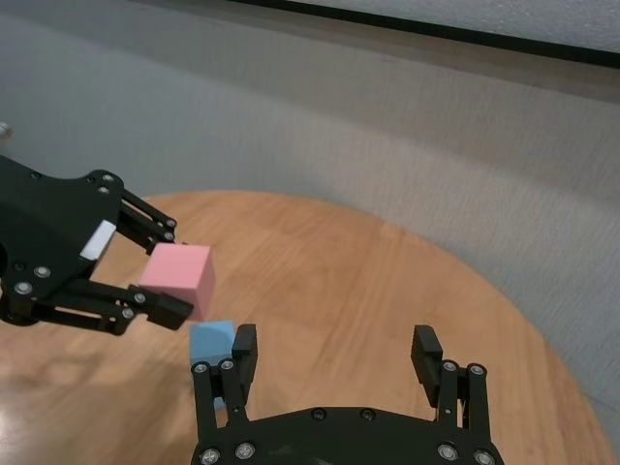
Which has more distance from the camera: the point at (245, 258) or the point at (303, 344)? Reply in plain English. -> The point at (245, 258) is the farther one.
Estimate the camera's range to the point at (604, 168). Answer in centimeters. Reply in plain English. -> Depth: 36.9 centimetres.
So is the point at (388, 169) further from the camera than 100 centimetres, would you say? Reply YES or NO. -> NO.
Can you tell how far the point at (260, 161) is from the camera in centimeters? Reply in plain English. -> 64.6 centimetres or so.
